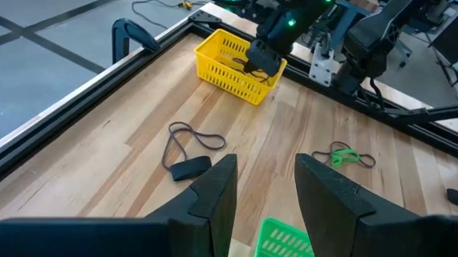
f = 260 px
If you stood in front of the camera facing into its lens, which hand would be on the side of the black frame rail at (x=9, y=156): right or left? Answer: right
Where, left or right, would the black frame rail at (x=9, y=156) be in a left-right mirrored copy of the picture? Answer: right
